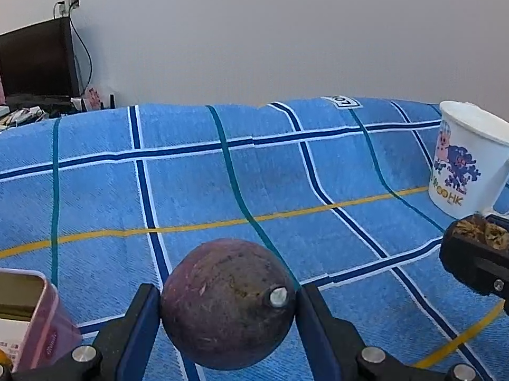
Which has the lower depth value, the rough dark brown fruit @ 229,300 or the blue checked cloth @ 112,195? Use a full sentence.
In the comparison between the rough dark brown fruit @ 229,300 and the blue checked cloth @ 112,195, the closer to the camera is the rough dark brown fruit.
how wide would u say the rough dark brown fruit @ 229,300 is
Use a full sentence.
A gripper closing on the rough dark brown fruit @ 229,300 needs an opening of about 4.7 centimetres.
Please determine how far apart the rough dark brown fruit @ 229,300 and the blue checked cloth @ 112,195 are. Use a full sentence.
Going straight from the rough dark brown fruit @ 229,300 to the blue checked cloth @ 112,195 covers 19.1 centimetres.
